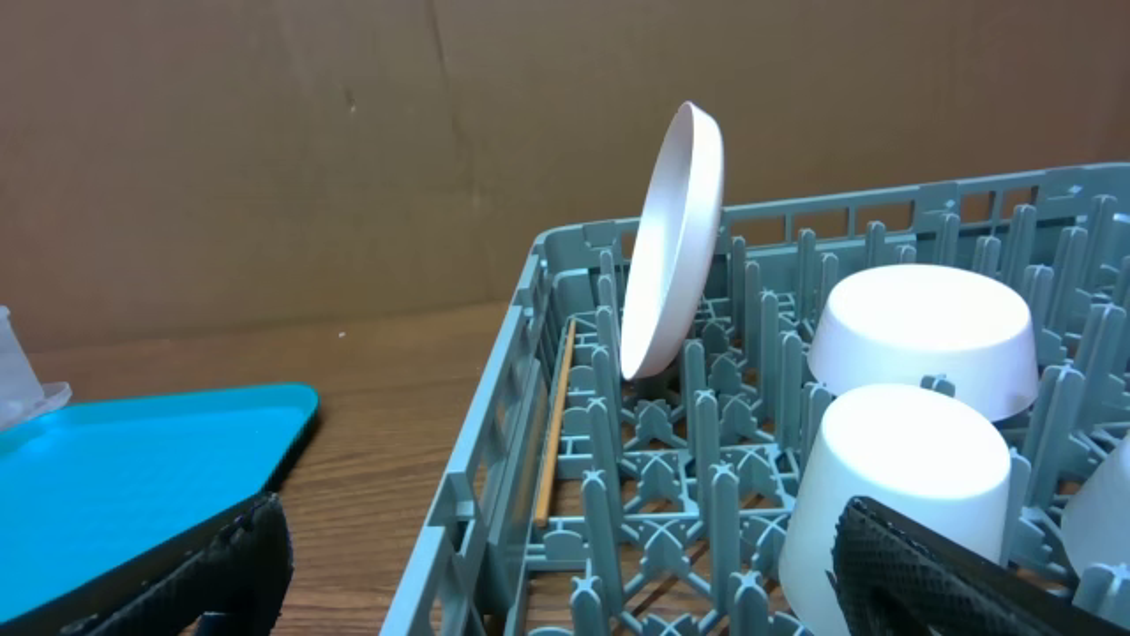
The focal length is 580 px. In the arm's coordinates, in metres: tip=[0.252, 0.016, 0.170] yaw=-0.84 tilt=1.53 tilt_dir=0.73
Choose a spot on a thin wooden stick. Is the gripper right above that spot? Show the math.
Thin wooden stick: at (567, 354)
Going straight down, the gripper lands: below the image
Error right in the image ≈ -0.020 m
Error up in the image ≈ 0.340 m
Image right, in the arm's axes = (cos(yaw), sin(yaw)) = (cos(-0.84), sin(-0.84)) = (0.667, -0.745)
Image up, in the arm's axes = (-sin(yaw), cos(yaw)) = (0.745, 0.667)
Move = error right × image right + error up × image up = -0.020 × (0.667, -0.745) + 0.340 × (0.745, 0.667) = (0.240, 0.242) m
Target = tip + move = (0.252, 0.016) + (0.240, 0.242) = (0.492, 0.258) m
Distance to move = √(0.240² + 0.242²) = 0.341 m
Lined up (within 0.02 m)? 0.341 ≥ 0.02, so no
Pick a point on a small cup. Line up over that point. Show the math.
Small cup: at (920, 320)
Going straight down, the gripper lands: below the image
Error right in the image ≈ 0.180 m
Error up in the image ≈ 0.202 m
Image right, in the arm's axes = (cos(yaw), sin(yaw)) = (cos(-0.84), sin(-0.84)) = (0.667, -0.745)
Image up, in the arm's axes = (-sin(yaw), cos(yaw)) = (0.745, 0.667)
Move = error right × image right + error up × image up = 0.180 × (0.667, -0.745) + 0.202 × (0.745, 0.667) = (0.271, 0.001) m
Target = tip + move = (0.252, 0.016) + (0.271, 0.001) = (0.523, 0.017) m
Distance to move = √(0.271² + 0.001²) = 0.271 m
Lined up already (within 0.02 m)? 0.271 ≥ 0.02, so no
